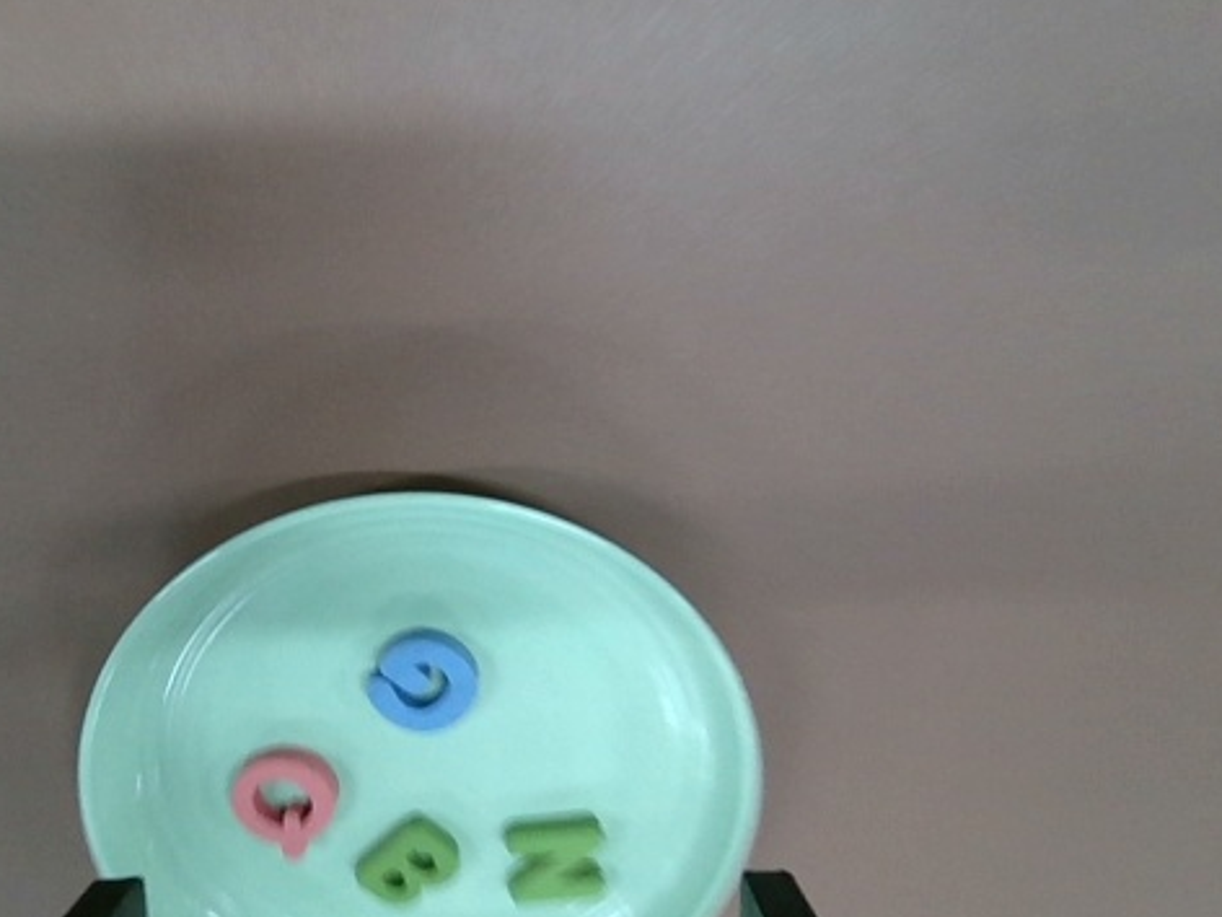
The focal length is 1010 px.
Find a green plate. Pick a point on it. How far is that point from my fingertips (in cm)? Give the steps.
Where the fingertips would meet: pixel (444, 889), depth ≈ 16.4 cm
Green plate: pixel (583, 806), depth ≈ 32.3 cm
Ahead = object depth − fingertip depth = 32.3 − 16.4 = 15.9 cm
Right of the fingertips ≈ 3.4 cm
Down from the fingertips ≈ 3.1 cm
Straight-line distance = √(ahead² + right² + down²) = √(15.9² + 3.4² + 3.1²) = 16.6 cm
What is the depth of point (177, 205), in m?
0.254
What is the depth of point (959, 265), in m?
0.268
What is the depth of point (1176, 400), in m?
0.284
